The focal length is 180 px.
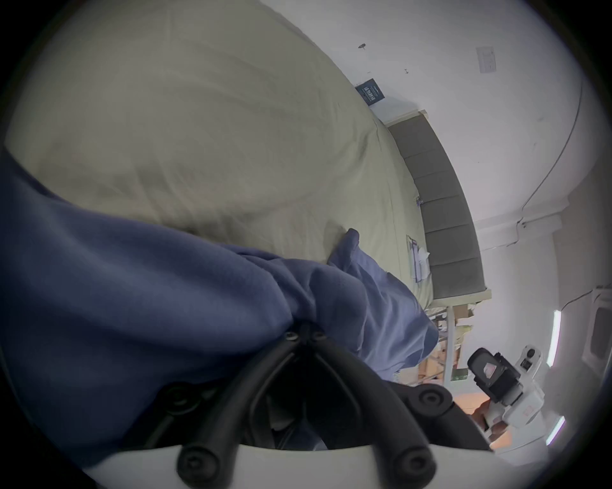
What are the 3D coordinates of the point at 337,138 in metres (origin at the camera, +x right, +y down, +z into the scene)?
(0.049, -0.168, 0.249)

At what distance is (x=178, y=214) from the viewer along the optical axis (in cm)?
8.5

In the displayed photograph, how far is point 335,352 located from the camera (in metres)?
0.07

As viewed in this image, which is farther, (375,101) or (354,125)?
(375,101)

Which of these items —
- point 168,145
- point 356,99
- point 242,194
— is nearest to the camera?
point 168,145

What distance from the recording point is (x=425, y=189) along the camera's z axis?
31.46 inches

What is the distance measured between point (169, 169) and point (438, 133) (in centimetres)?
176.1

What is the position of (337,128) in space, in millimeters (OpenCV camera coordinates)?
(52, -192, 256)

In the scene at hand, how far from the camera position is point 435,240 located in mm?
741

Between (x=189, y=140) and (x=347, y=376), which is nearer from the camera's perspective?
(x=347, y=376)

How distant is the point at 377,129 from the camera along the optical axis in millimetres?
491

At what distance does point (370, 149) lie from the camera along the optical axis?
1.204 ft

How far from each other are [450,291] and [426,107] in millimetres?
1192

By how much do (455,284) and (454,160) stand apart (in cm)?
135.1

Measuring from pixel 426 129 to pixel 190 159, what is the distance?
127.1 cm

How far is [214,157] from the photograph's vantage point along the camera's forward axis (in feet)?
0.34

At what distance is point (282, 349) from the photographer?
0.08m

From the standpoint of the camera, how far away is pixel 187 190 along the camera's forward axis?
89 mm

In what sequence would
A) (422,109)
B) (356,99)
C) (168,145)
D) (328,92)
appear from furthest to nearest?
(422,109) → (356,99) → (328,92) → (168,145)

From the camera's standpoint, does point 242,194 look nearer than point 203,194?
No

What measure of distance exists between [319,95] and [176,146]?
26.9cm

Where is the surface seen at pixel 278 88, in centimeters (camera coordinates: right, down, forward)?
(-3.3, -18.6, 16.1)

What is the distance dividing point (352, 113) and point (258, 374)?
0.47m
